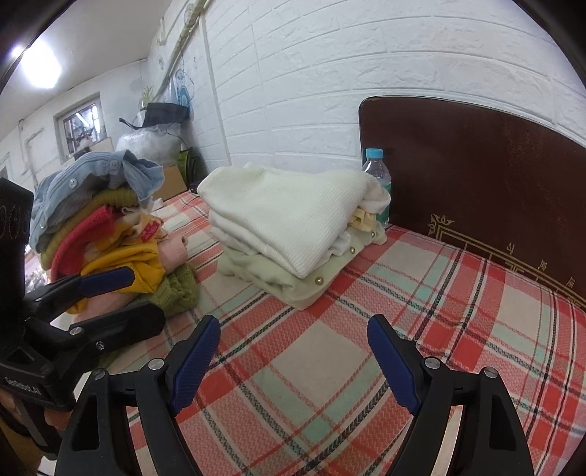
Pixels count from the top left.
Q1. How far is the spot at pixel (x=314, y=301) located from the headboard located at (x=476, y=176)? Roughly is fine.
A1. approx. 32 cm

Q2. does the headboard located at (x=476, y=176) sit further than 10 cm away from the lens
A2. yes

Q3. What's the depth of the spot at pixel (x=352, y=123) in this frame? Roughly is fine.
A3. approx. 40 cm

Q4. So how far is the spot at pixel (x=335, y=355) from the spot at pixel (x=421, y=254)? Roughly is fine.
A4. approx. 22 cm

